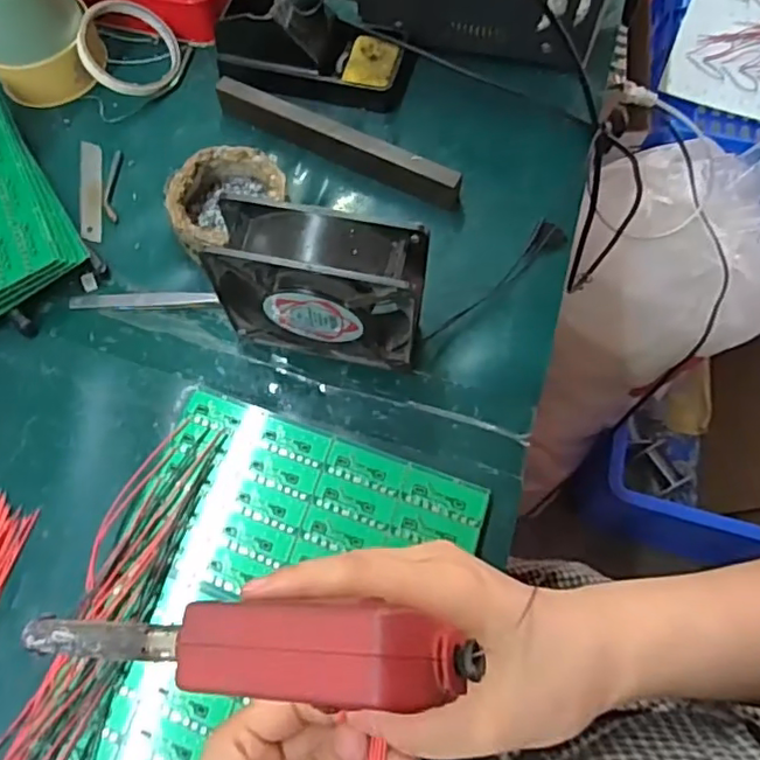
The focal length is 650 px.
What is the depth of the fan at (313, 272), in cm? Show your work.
Opposite edges: (200, 261), (421, 300)
Actual span parallel to the image plane ≈ 13.7 cm
Span in the image = √((421 - 200)² + (300 - 261)²) = 224 px
Distance = focal length · actual span / span in the image = 650 · 13.7 / 224 = 39.8 cm
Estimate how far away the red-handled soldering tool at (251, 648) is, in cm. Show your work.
Opposite edges: (22, 640), (483, 660)
Actual span parallel to the image plane ≈ 16.3 cm
Span in the image = √((483 - 22)² + (660 - 640)²) = 461 px
Distance = focal length · actual span / span in the image = 650 · 16.3 / 461 = 23.0 cm
